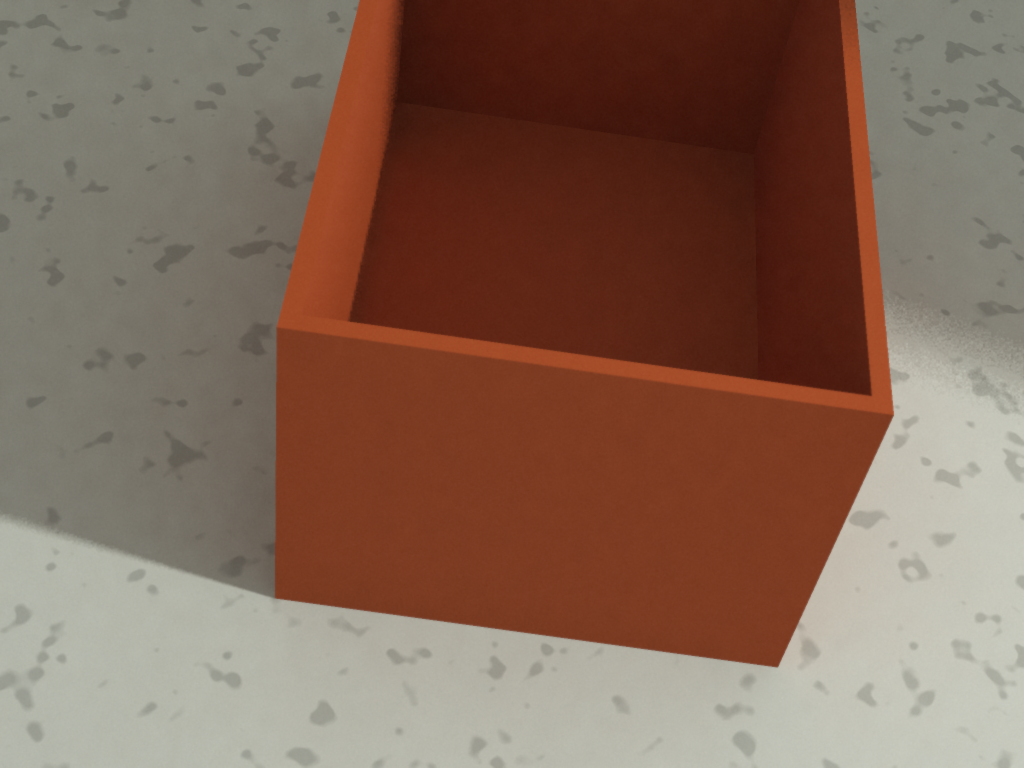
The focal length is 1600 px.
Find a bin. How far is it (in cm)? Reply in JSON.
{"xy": [596, 245], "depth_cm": 39.9}
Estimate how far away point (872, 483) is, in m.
0.363
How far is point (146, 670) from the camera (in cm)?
31.1
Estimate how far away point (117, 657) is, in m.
0.312
